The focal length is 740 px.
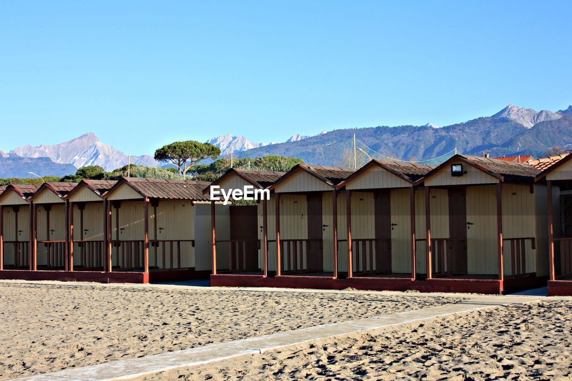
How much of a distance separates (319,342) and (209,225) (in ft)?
39.0

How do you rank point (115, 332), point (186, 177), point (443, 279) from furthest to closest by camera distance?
point (186, 177) → point (443, 279) → point (115, 332)

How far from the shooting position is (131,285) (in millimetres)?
18465

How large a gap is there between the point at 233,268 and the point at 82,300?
17.6 ft

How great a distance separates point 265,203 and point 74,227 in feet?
25.7

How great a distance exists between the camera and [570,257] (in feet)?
46.5

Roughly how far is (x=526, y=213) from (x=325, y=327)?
22.0 feet

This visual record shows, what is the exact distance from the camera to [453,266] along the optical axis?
1537 cm

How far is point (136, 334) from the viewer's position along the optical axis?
9957 millimetres

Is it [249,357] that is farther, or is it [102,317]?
[102,317]

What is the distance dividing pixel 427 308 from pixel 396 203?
509cm

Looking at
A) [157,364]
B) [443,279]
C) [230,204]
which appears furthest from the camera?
[230,204]

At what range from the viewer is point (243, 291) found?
1597cm

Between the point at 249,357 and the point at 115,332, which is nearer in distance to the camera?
the point at 249,357

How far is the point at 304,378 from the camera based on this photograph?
6.88 metres

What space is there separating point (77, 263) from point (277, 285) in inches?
329

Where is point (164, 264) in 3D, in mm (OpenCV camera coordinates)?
(-3199, 1962, 19591)

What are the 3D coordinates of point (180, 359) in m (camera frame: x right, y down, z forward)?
(-1.10, 1.76, 7.73)

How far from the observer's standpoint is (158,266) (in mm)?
20434

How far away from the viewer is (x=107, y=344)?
9.24 metres

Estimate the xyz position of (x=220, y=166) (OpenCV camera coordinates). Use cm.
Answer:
(-414, -150, 4701)

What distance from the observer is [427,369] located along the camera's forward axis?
279 inches

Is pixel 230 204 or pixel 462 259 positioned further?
pixel 230 204
